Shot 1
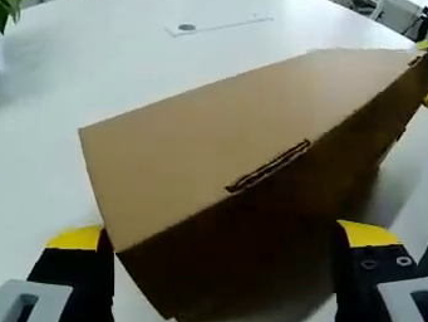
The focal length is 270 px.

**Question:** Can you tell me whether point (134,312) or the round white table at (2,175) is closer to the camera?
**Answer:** Point (134,312).

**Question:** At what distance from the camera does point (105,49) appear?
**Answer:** 18.4 inches.

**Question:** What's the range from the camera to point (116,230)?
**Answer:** 3.8 inches.

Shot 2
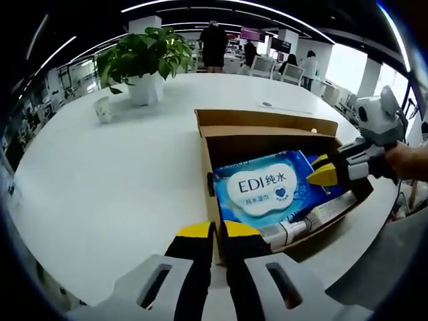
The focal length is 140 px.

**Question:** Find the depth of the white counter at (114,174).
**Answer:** 9.4 inches.

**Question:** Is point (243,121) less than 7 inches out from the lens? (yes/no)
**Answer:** No.

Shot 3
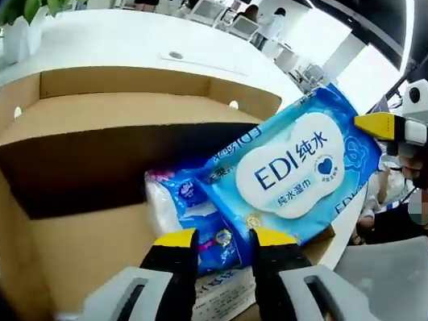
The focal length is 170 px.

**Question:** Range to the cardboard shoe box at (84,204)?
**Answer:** 5.3 inches.

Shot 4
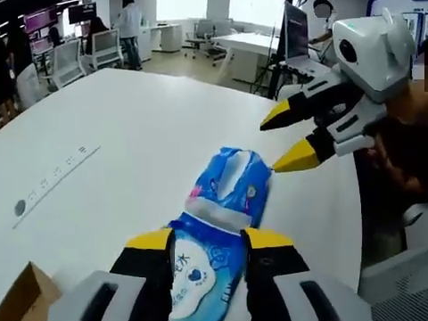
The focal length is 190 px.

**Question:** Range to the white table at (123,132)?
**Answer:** 16.4 inches.

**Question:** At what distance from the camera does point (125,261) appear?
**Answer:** 2.8 inches.

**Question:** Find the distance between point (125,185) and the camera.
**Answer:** 12.1 inches.

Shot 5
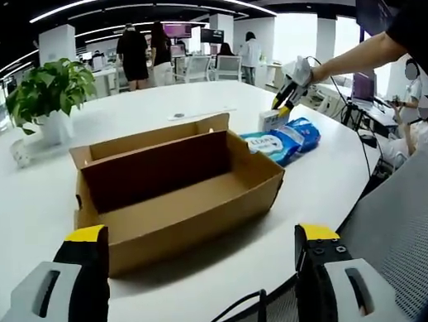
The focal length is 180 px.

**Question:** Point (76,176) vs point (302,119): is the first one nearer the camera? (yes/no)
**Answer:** Yes.

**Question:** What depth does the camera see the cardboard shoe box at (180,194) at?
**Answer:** 12.5 inches.

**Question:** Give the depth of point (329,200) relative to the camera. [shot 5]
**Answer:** 12.2 inches.

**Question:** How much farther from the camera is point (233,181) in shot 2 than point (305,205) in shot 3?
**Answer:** 3.6 inches.

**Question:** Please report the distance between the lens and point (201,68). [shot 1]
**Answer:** 17.0 inches.

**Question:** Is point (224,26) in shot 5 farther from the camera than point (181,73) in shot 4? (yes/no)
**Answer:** Yes.

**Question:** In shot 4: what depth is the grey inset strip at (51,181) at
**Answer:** 11.2 inches.

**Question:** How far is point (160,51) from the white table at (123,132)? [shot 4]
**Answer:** 190.5 inches.

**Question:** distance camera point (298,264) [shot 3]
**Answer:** 2.4 inches.

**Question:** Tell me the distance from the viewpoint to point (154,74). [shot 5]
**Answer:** 97.6 inches.

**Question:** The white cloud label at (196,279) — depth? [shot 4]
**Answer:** 7.3 inches.

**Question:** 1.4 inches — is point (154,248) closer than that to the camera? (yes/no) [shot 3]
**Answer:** No.

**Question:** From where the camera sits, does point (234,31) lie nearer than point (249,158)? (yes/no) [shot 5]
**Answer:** No.

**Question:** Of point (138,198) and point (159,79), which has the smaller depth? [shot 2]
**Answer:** Point (138,198).

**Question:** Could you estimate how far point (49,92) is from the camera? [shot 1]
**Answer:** 14.5 inches.

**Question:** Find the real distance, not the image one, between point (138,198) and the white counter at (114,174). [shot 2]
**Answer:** 3.6 inches.

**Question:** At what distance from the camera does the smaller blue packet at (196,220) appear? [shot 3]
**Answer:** 5.1 inches.

